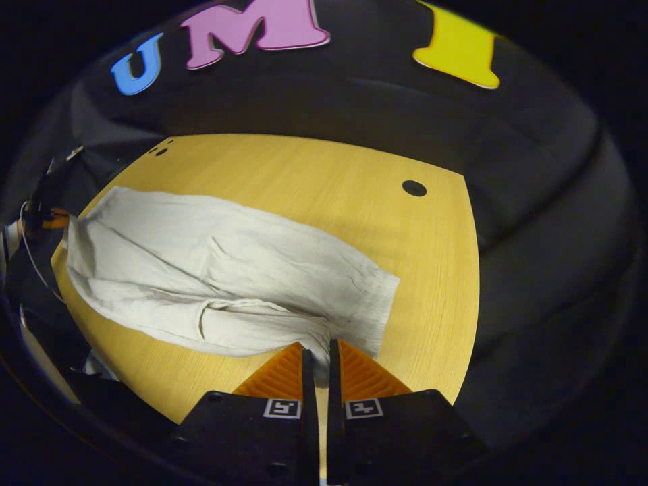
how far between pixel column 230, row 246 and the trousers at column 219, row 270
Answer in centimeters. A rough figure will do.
The distance is about 3 cm.
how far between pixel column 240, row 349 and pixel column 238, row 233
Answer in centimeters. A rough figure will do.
The distance is about 14 cm.
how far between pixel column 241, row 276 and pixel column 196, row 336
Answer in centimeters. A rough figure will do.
The distance is about 8 cm.
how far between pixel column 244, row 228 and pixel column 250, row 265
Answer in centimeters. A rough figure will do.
The distance is about 6 cm.
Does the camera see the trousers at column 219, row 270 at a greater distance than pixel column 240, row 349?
yep
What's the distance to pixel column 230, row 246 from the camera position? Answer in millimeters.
Close to 224 mm.
